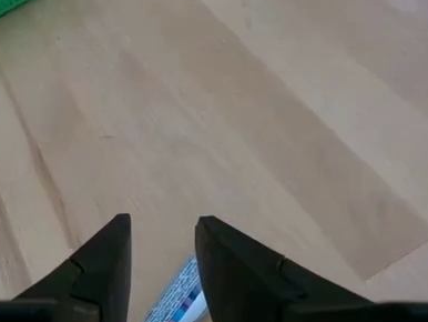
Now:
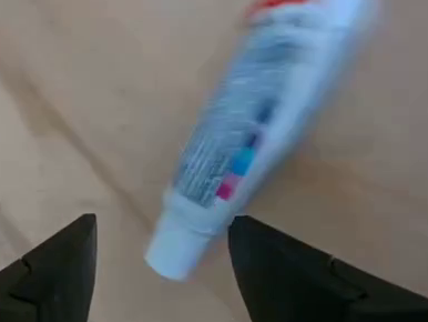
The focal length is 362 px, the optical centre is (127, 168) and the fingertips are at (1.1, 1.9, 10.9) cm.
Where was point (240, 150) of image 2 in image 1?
[177, 309]
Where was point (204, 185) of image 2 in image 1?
out of view
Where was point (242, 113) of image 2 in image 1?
[181, 292]
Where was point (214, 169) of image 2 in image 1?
[164, 316]
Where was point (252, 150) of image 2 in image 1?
[182, 310]
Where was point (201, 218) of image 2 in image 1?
out of view
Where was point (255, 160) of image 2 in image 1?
[183, 316]
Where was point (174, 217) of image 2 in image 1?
out of view
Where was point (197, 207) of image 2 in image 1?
out of view
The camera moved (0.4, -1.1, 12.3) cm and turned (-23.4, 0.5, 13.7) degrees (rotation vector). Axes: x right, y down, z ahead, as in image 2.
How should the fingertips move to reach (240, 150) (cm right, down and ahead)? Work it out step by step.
Match in image 1: (177, 309)
Lens distortion: small
With the camera's turn undone = (177, 309) rotated by (23.4, -0.5, -13.7) degrees = (184, 142)
Shift in x = 184 − 240 = -56 px
Pixels from centre = 184 − 127 = 57 px
Depth = (focal length × move right − pixels from centre × move ahead) / shift = (362 × 0.4 − 57 × 12.3) / (-56) = (144.8 − 701.1) / (-56) = -556.3 / (-56) = 9.9 cm
Right of the camera = (x − centre x) × depth / focal length = (240 − 127) × 9.9 / 362 = 3.1 cm
Down from the camera = (y − centre y) × depth / focal length = (150 − 168) × 9.9 / 362 = -0.5 cm
Offset = (right, down, depth) − fingertips = (3.1, -0.5, 9.9) − (1.1, 1.9, 10.9) = (2.0, -2.4, -1.0) cm
If I closed now, would that point be between the fingertips? no
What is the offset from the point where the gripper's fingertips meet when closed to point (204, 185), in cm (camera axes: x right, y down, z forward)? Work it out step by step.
Match in image 1: out of view, so can't triangulate
Depth by eye ≈ 10.5 cm
Right of the camera = (x − centre x) × depth / focal length = (204 − 127) × 10.5 / 362 = 2.2 cm
Down from the camera = (y − centre y) × depth / focal length = (185 − 168) × 10.5 / 362 = 0.5 cm
Offset = (right, down, depth) − fingertips = (2.2, 0.5, 10.5) − (1.1, 1.9, 10.9) = (1.1, -1.4, -0.4) cm
If I closed now, would that point be between the fingertips? maybe
